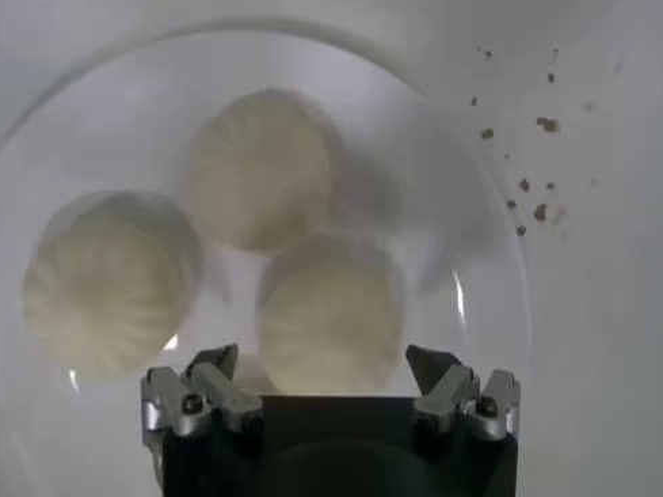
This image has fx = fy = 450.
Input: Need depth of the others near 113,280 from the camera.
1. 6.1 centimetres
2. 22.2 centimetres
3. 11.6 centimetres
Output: 2
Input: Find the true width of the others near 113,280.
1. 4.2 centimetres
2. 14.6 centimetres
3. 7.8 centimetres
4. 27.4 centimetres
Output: 3
